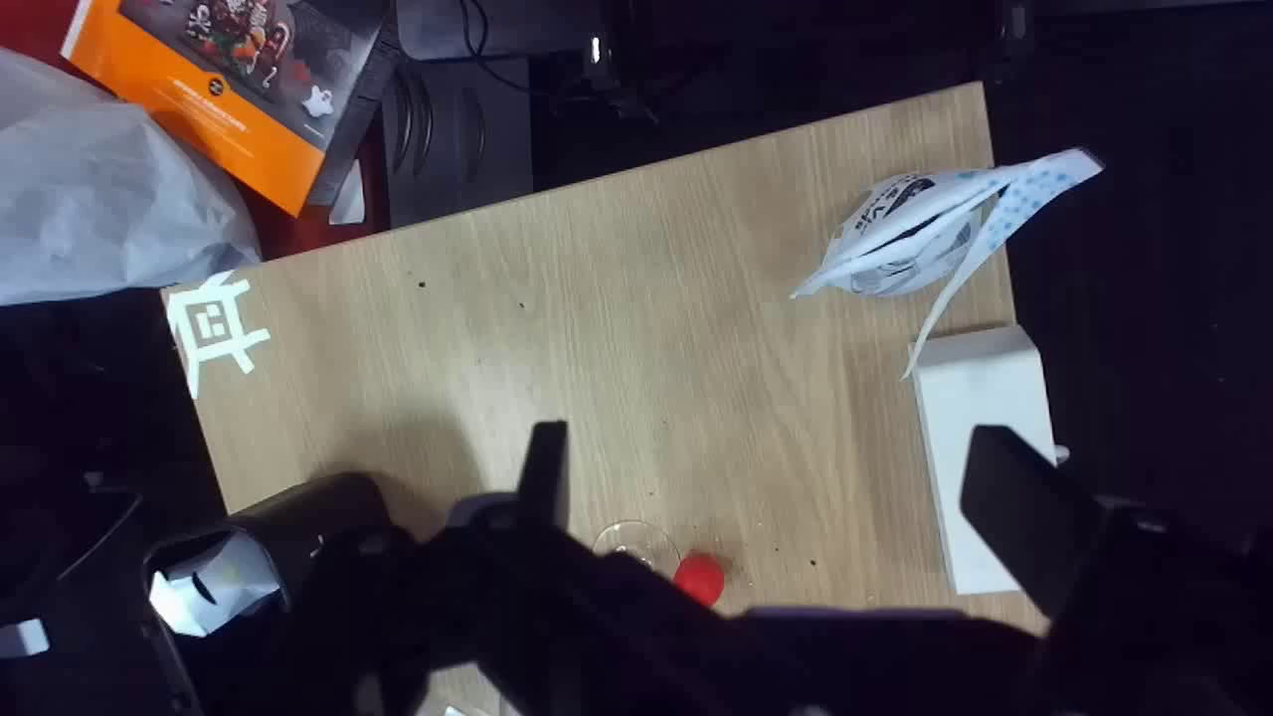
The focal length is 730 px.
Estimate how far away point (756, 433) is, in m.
0.590
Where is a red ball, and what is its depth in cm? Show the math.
Position in the image: (700, 575)
Edge pixels: (682, 560), (721, 592)
Apparent size = sqrt((721 - 682)^2 + (592 - 560)^2) = 50 px
Physical size ≈ 4.1 cm
Distance from the camera = focal length * physical size / apparent size = 730 * 4.1 / 50 = 59.9 cm
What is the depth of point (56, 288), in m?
0.730
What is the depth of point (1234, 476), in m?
1.154
